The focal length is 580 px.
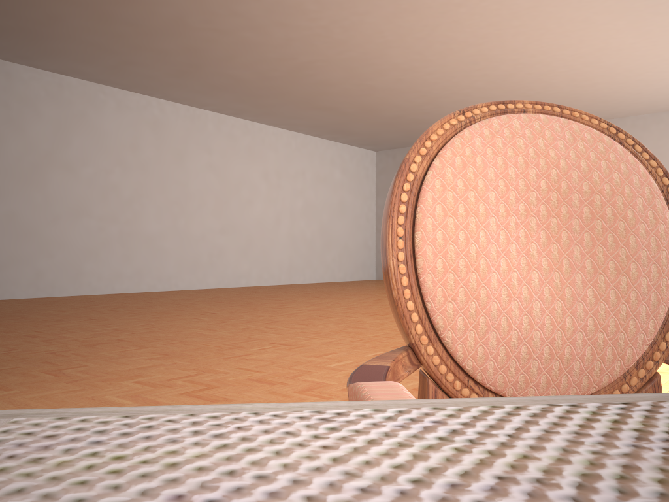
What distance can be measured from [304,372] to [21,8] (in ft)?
22.7

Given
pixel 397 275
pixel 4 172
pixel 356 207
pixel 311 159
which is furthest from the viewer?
pixel 356 207

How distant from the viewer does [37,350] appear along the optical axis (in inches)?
177

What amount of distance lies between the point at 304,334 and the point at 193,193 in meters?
8.10

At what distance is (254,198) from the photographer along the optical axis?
14.1 meters

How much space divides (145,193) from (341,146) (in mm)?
6697

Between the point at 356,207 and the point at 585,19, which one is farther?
the point at 356,207

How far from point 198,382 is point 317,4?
5819 millimetres

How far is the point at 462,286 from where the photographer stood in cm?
66

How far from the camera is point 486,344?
2.18 feet

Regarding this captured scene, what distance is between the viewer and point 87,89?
35.5 ft

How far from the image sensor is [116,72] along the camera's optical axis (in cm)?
1030

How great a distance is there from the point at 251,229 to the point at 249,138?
2.21m

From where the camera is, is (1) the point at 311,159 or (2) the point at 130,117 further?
(1) the point at 311,159

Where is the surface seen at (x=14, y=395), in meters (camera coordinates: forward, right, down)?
(3.02, -1.66, 0.72)

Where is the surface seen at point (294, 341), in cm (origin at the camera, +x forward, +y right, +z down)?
(495, -34, 71)

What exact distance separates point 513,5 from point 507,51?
1.76 m

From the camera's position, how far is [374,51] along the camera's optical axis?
9.28 meters

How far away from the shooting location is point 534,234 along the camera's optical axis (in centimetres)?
69

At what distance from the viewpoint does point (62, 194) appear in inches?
412

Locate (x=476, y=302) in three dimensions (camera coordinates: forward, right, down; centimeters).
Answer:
(66, 16, 5)

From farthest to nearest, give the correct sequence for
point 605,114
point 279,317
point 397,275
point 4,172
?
1. point 605,114
2. point 4,172
3. point 279,317
4. point 397,275

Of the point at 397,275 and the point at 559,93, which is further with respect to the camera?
the point at 559,93
